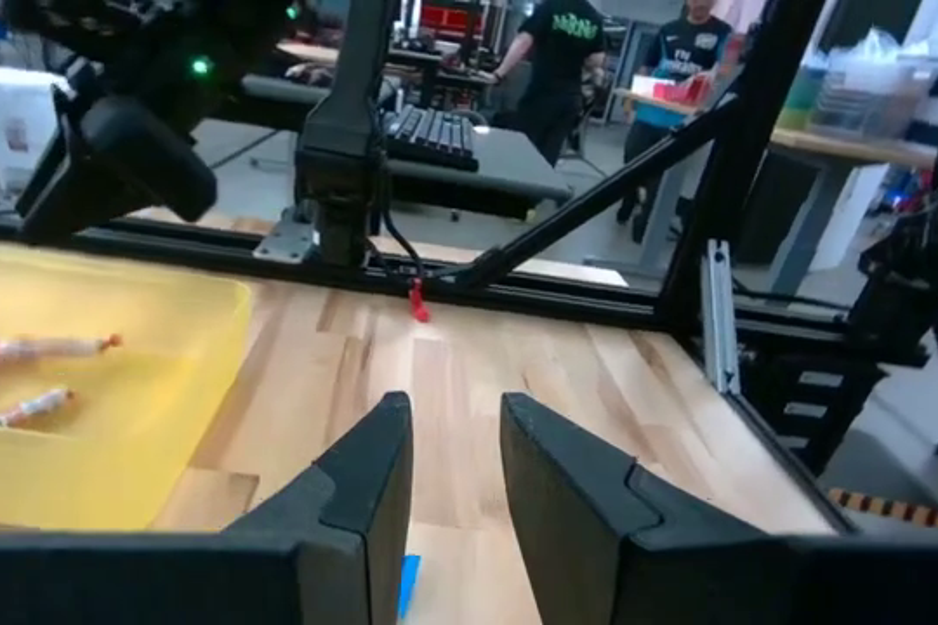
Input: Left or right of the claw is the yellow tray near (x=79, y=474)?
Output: Left
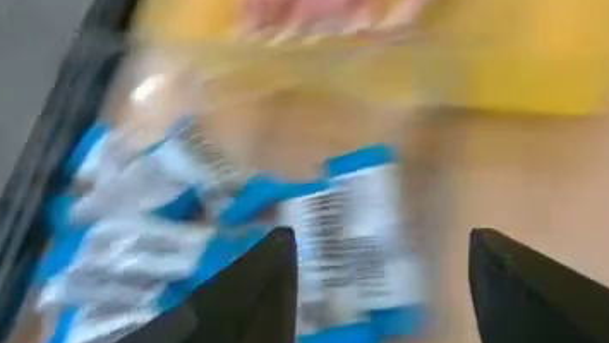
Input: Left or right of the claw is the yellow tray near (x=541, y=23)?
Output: Right
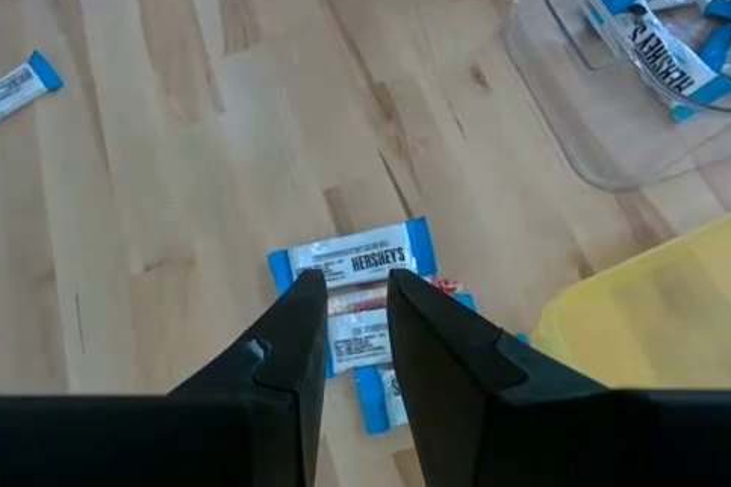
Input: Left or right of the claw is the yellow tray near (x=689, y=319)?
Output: Right
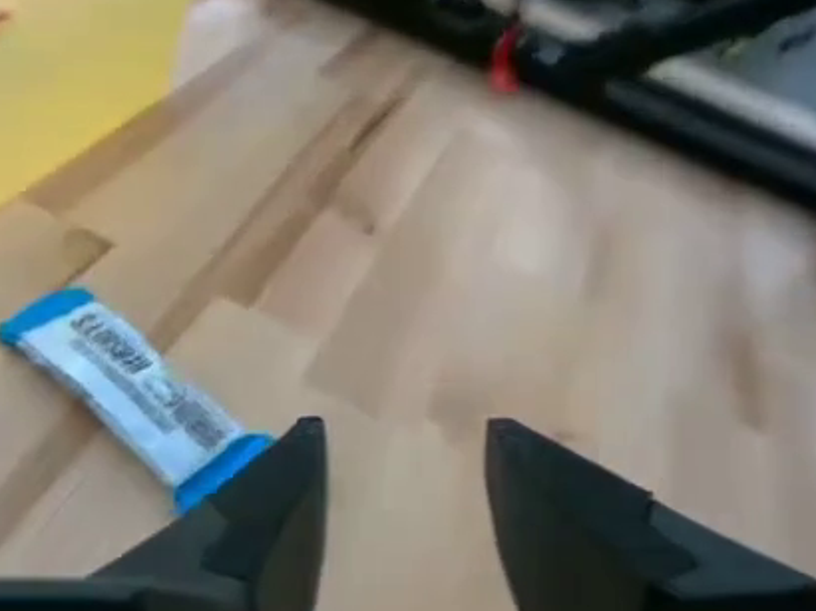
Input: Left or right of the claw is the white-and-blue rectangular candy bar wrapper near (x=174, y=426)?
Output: Left
